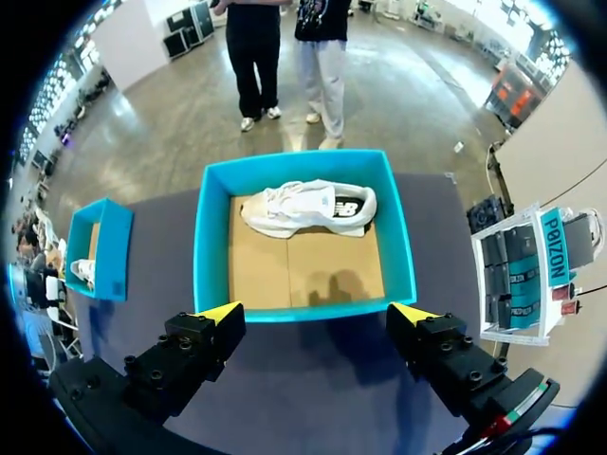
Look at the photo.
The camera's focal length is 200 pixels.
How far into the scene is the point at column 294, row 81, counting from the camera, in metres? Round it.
The point at column 294, row 81 sits about 1.80 metres away.

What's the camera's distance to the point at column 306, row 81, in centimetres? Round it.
Around 120 centimetres.

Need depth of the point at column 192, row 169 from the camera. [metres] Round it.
Estimated at 1.43 metres.

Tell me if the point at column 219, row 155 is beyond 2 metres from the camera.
nope

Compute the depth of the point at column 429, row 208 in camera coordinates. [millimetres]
Approximately 494 millimetres.

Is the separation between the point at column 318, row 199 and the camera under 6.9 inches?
nope

